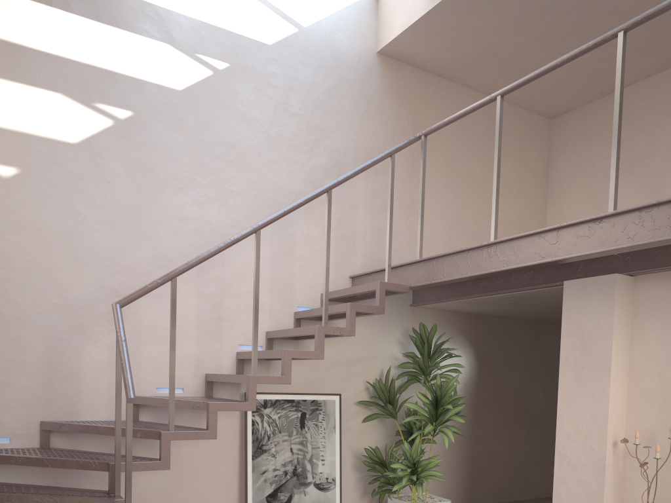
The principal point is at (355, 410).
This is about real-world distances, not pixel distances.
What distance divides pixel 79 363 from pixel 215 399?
0.98m

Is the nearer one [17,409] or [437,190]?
[17,409]

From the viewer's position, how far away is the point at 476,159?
6.07 metres

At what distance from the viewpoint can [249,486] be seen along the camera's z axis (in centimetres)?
481

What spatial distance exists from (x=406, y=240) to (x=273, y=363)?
182 centimetres

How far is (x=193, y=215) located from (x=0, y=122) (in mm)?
1340

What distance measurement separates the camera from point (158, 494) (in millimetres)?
4586

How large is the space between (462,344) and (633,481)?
8.77 ft

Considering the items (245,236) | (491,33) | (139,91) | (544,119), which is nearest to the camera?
(245,236)

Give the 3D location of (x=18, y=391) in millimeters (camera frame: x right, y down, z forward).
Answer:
(-2298, -128, 4043)

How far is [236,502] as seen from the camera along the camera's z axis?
4.93 m

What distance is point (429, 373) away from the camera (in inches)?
210

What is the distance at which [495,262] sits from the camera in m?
3.86

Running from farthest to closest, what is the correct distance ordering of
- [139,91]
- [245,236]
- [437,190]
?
[437,190], [139,91], [245,236]

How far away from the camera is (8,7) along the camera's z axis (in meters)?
3.88

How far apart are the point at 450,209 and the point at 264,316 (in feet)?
7.60

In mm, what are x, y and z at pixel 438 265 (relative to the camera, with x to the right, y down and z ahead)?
(608, -1059, 4348)

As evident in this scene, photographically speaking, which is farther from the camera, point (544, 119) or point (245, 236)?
point (544, 119)

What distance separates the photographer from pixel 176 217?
4.53m

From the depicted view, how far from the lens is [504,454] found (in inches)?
258

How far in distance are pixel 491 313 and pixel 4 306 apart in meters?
4.28

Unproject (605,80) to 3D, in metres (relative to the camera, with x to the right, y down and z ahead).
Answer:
(2.41, -3.17, 5.72)

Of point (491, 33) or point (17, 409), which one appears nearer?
point (17, 409)
